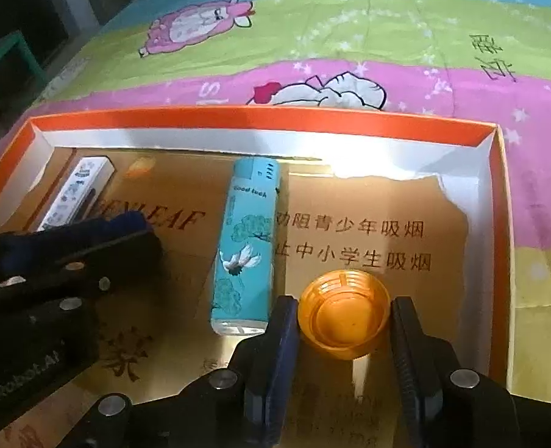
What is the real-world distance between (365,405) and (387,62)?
0.655 feet

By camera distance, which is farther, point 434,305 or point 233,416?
point 434,305

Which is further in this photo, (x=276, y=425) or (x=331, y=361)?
(x=331, y=361)

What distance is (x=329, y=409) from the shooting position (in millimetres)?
115

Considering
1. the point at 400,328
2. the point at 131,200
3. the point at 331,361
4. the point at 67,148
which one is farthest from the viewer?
the point at 67,148

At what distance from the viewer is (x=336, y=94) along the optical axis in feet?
0.680

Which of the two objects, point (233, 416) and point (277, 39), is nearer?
point (233, 416)

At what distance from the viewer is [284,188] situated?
17.3 centimetres

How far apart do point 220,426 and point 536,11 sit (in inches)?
14.48

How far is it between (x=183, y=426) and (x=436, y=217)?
12.2 cm

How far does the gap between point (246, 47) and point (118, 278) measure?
0.202m

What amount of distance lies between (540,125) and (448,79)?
0.063 meters

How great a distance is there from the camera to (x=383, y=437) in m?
0.105

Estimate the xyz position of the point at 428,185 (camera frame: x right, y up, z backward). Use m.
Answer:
(0.066, 0.017, -0.153)

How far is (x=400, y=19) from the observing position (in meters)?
0.247

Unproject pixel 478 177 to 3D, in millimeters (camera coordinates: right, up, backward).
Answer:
(83, 19, -139)

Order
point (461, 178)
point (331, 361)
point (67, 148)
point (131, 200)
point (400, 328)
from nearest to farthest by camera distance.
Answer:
point (400, 328) → point (331, 361) → point (461, 178) → point (131, 200) → point (67, 148)

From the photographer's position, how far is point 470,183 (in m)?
0.142

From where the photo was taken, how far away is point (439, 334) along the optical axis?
0.118 m

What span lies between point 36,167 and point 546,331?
32.3cm

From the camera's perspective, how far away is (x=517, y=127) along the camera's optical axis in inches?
6.58

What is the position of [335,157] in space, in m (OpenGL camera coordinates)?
(0.027, 0.030, -0.169)

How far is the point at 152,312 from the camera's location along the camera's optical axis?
0.151 m
